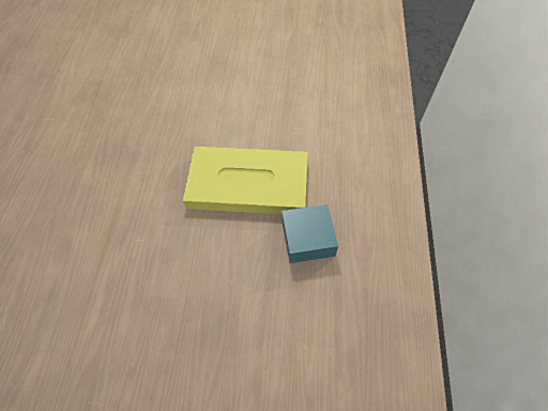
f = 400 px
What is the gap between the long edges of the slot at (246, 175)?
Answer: 1.9 cm
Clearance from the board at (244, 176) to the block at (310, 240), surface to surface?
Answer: 0.4 cm
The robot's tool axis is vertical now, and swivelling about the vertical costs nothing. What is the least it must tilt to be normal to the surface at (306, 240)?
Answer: 0 degrees
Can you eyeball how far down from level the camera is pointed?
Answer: 61 degrees
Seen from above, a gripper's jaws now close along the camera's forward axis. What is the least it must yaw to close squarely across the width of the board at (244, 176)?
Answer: 4 degrees
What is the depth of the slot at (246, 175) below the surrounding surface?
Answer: 0.3 cm
